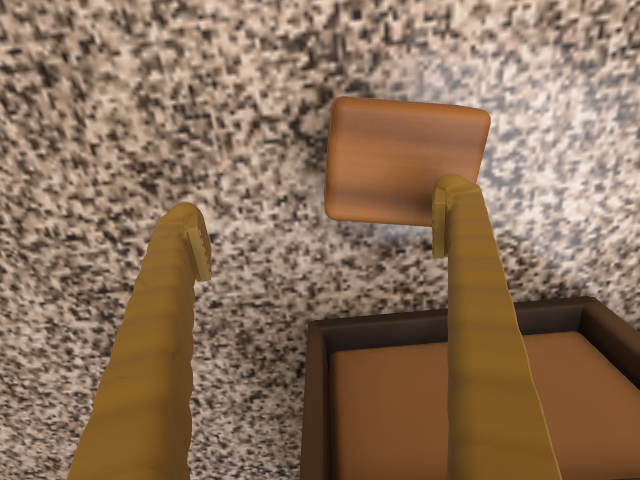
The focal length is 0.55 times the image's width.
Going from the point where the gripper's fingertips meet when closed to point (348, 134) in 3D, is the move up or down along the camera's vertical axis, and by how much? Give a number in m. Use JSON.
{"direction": "up", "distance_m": 0.051}

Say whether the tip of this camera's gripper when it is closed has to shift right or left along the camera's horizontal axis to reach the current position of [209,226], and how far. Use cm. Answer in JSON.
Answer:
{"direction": "left", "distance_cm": 9.4}

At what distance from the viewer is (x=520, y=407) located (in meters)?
0.073

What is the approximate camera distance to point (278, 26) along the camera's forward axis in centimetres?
25.5

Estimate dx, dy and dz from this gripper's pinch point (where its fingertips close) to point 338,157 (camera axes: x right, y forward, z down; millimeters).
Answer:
(13, -1, -39)

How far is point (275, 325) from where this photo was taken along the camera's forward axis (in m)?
0.355

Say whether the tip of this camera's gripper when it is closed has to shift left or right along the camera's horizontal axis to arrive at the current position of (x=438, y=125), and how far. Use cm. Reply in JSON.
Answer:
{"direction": "right", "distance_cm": 7.4}

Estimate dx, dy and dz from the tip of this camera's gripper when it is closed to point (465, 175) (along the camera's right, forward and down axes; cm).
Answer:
(9.5, 0.2, -2.8)

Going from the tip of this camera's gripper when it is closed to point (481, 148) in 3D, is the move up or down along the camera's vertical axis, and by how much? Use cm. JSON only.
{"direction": "up", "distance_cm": 4.4}

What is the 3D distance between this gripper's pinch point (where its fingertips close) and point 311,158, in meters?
0.078

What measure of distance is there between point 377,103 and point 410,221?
0.080 metres

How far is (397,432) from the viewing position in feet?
0.830

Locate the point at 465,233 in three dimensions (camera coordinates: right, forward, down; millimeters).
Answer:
(62, 154, -3)

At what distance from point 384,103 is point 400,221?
7.7 cm

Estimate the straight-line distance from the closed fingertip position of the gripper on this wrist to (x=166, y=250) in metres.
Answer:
0.095

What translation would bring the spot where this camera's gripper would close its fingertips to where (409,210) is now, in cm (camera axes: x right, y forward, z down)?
(6.1, 1.2, -0.6)

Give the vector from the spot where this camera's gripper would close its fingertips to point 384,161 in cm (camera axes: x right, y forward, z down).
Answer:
(4.2, -0.1, -3.6)

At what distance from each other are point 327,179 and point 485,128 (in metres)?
0.103

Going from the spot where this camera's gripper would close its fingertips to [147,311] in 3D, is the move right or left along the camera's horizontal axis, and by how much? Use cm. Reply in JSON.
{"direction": "left", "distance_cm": 5.8}

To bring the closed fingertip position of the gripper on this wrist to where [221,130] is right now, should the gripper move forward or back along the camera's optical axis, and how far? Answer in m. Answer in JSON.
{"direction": "forward", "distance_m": 0.050}
